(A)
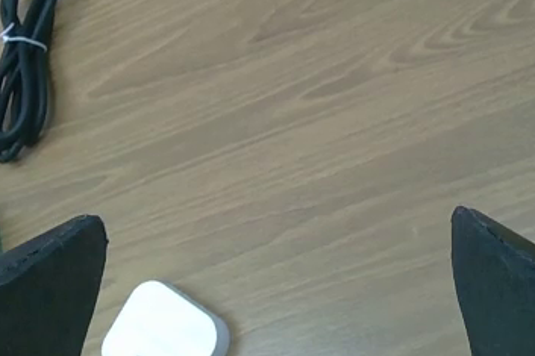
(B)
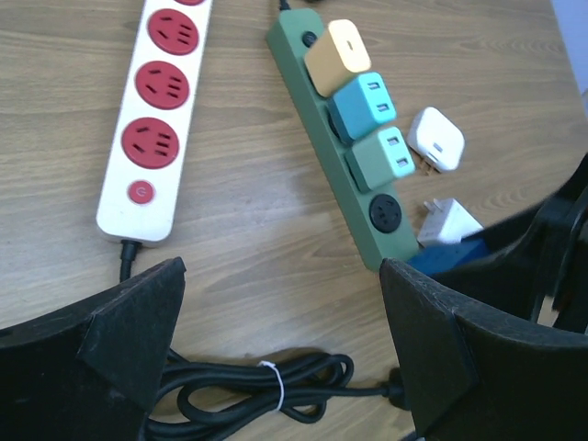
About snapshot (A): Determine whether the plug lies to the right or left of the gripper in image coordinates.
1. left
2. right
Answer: 1
